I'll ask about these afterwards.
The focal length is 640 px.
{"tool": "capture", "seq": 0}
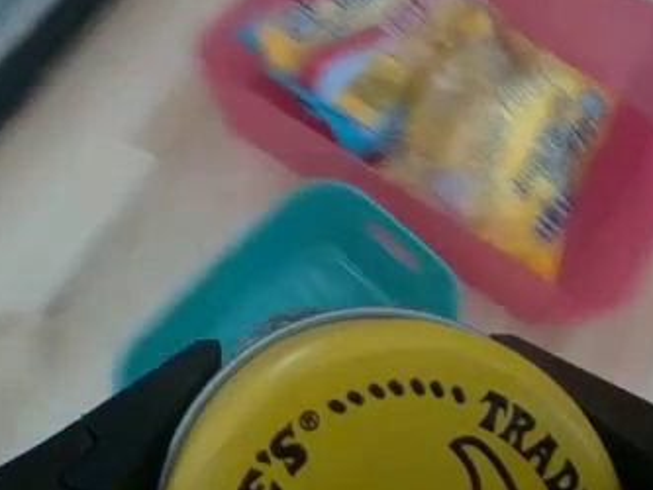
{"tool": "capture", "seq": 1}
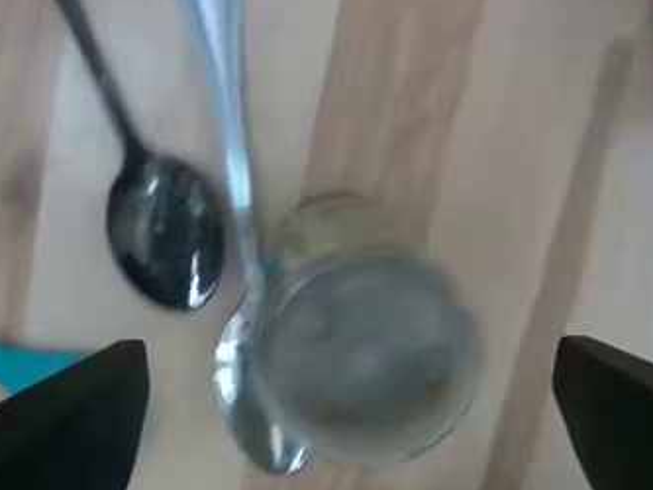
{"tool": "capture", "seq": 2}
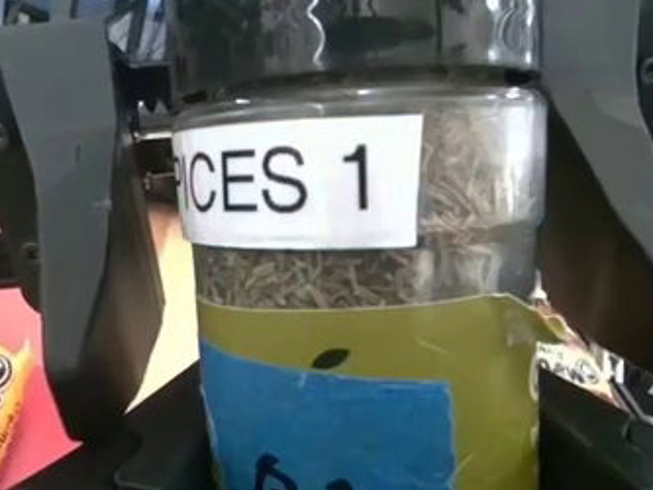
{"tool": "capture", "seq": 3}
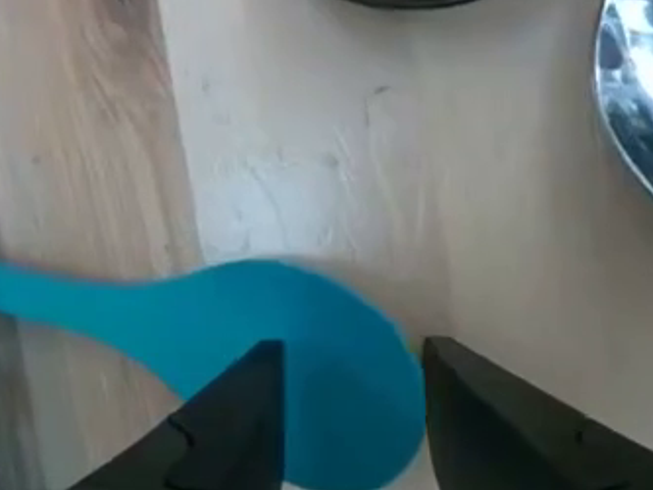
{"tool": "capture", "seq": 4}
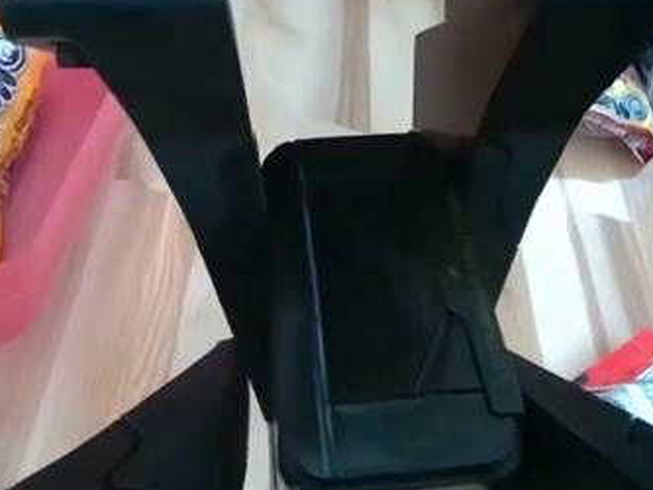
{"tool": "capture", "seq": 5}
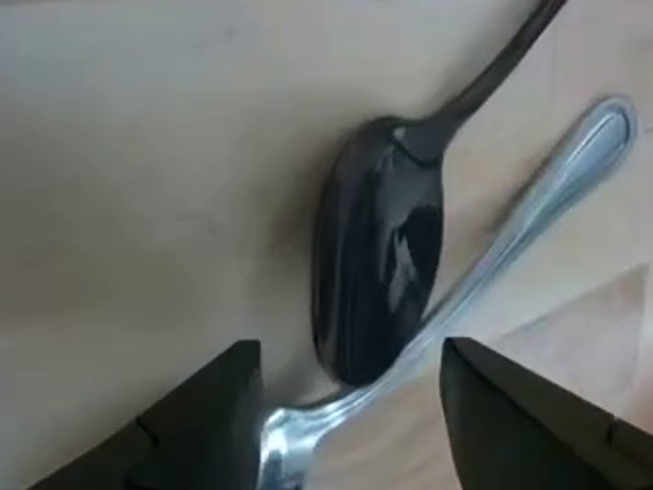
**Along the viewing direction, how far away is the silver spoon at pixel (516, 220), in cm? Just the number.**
15.5

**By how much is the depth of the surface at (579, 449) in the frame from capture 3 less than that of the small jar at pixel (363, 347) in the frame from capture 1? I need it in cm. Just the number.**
5.4

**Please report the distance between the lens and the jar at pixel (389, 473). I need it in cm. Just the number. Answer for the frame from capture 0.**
6.2

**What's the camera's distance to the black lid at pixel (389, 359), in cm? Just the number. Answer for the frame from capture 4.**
8.2

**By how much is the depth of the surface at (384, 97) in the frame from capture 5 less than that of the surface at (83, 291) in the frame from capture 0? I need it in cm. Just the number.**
22.7

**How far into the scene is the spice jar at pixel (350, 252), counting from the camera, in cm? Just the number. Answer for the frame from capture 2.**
6.2

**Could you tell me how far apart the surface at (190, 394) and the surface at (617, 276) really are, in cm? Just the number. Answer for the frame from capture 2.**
5.5

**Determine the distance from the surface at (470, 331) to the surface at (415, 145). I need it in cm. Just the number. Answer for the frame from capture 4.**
3.4

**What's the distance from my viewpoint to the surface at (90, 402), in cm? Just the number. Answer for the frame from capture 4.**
23.4

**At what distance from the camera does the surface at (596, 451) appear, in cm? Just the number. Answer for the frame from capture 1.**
9.6

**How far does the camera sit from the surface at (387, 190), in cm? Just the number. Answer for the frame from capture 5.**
10.9

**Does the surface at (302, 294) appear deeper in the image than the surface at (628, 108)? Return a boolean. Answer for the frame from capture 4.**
False

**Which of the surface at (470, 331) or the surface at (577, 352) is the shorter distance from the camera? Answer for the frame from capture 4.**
surface at (470, 331)

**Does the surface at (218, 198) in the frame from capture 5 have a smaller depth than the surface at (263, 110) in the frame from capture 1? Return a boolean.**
True

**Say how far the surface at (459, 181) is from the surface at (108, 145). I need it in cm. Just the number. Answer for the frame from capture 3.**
6.6

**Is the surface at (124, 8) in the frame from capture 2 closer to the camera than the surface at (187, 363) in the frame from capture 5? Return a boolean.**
False

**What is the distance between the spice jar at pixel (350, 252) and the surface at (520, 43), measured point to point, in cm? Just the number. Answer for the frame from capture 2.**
2.9

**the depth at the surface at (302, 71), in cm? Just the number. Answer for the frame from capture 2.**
6.3

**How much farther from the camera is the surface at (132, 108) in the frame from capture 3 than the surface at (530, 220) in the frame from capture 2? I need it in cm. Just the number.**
5.0

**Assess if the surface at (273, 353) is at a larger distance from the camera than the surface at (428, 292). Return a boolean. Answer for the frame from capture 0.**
False

